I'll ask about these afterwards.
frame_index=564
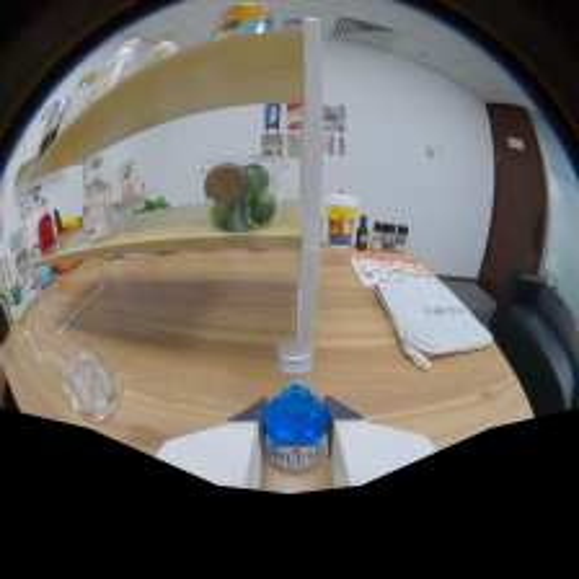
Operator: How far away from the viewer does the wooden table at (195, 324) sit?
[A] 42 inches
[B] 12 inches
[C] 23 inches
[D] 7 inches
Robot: [B]
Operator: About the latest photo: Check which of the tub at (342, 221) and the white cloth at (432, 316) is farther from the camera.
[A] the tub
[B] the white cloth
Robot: [A]
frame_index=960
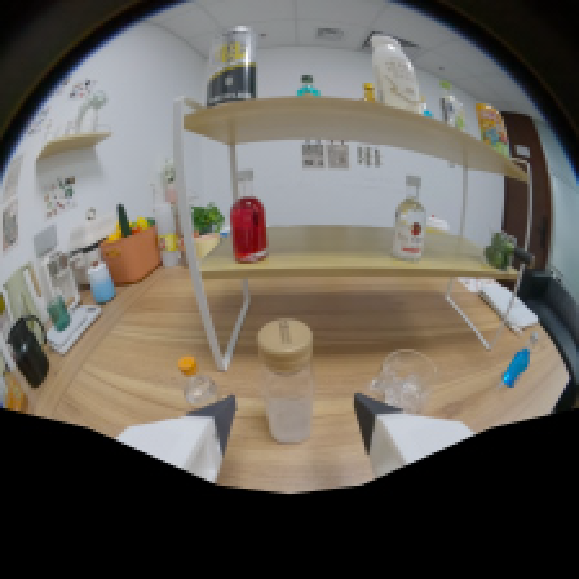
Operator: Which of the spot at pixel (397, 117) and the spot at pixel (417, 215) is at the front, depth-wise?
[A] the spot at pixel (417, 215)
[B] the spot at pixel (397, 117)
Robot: [B]
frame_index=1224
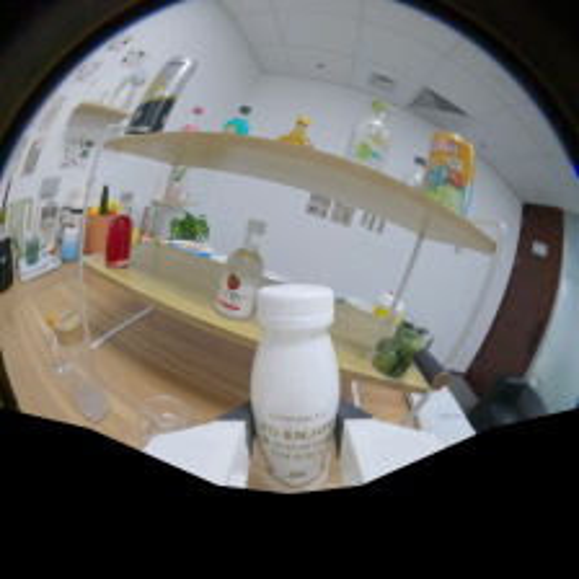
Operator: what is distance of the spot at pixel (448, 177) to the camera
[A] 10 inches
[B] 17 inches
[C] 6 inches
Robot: [C]
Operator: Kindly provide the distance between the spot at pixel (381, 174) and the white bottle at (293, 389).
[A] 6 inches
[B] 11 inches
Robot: [A]
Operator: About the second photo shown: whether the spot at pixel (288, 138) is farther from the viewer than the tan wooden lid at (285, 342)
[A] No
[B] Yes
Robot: [B]
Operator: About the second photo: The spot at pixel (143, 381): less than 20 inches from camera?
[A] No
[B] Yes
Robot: [B]
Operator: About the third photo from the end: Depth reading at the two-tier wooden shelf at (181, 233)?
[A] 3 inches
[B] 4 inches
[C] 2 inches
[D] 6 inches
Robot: [D]
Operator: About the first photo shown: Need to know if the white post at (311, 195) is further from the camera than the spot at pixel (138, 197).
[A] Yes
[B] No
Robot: [B]
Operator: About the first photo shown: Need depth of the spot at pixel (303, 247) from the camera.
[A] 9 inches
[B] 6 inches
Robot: [B]
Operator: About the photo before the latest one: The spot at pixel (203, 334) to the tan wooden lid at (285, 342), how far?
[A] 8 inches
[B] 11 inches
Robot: [B]
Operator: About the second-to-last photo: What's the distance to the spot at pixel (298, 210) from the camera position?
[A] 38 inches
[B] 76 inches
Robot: [B]
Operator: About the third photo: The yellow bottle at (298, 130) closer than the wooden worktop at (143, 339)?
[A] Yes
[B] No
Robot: [A]
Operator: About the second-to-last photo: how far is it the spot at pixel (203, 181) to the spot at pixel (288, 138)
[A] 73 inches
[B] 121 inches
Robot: [A]
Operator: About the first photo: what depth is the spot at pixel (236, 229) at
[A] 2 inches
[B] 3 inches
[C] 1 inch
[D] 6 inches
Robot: [D]
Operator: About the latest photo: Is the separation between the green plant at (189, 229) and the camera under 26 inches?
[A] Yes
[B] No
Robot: [B]
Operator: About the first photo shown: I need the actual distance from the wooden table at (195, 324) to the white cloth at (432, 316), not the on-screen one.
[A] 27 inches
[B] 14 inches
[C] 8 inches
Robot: [B]
